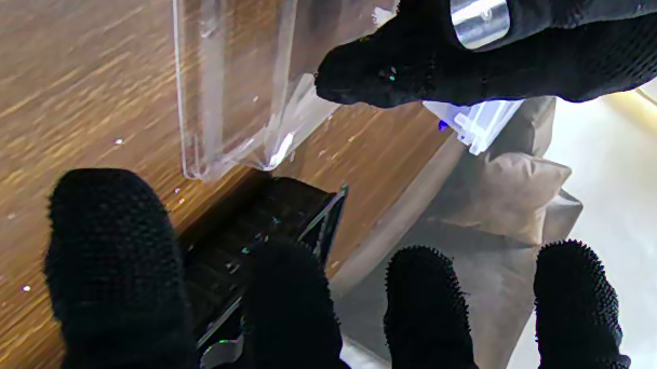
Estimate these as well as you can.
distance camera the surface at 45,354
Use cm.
Close to 23.1 centimeters.

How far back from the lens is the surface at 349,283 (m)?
Roughly 0.666 meters.

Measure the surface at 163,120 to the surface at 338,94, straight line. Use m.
I get 0.060 meters.

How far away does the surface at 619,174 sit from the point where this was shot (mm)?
871 millimeters, roughly.

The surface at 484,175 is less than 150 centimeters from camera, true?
Yes.

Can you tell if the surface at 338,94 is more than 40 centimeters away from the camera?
No.

